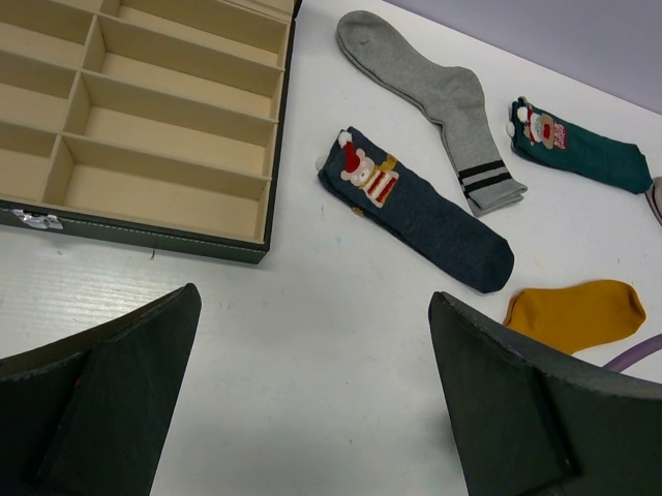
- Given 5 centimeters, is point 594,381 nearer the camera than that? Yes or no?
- no
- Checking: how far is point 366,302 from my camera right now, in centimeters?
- Around 40.7 centimeters.
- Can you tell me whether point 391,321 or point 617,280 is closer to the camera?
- Point 391,321 is closer to the camera.
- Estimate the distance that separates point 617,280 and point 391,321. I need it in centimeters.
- About 33.2 centimeters, straight-line.
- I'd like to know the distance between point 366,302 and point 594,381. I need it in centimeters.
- approx 34.0 centimeters
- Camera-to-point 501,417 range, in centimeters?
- That's 8.8 centimeters.
